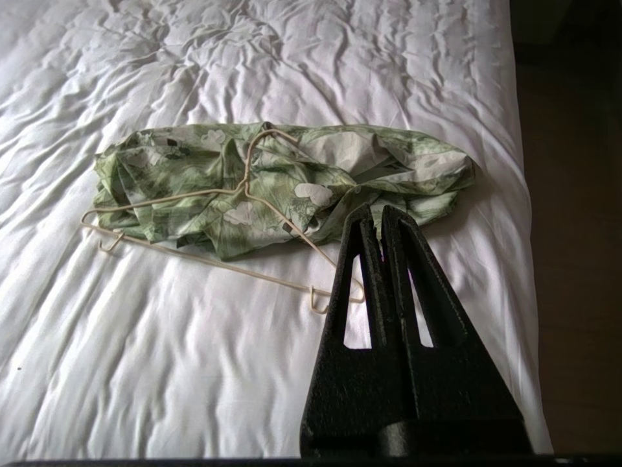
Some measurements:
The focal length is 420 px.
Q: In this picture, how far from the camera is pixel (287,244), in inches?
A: ~23.2 in
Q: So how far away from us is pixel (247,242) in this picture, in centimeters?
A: ~55.8 cm
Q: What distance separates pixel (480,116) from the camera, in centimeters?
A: ~72.6 cm
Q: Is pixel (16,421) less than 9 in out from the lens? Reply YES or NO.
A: NO
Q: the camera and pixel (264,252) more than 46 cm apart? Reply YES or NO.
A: YES
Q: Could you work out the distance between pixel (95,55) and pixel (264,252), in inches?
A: ~22.2 in
